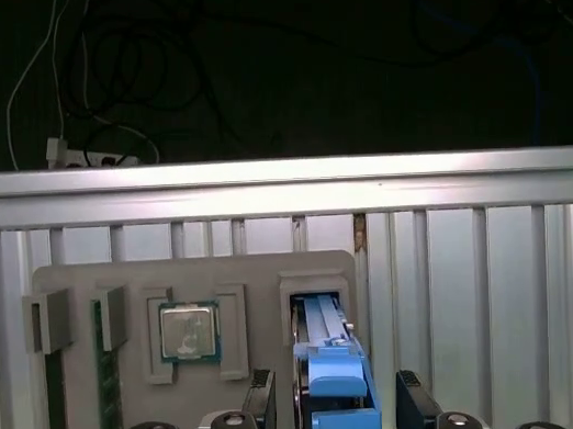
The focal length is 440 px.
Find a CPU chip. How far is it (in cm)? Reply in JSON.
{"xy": [190, 334], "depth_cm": 26.5}
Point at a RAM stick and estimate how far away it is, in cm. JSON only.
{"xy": [103, 377], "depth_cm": 25.5}
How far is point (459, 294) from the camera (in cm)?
28.8
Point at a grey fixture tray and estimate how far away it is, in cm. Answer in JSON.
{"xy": [258, 268], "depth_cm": 27.8}
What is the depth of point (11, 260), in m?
0.281
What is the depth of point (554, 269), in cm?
28.9
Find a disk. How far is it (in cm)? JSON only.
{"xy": [333, 357], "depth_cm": 14.2}
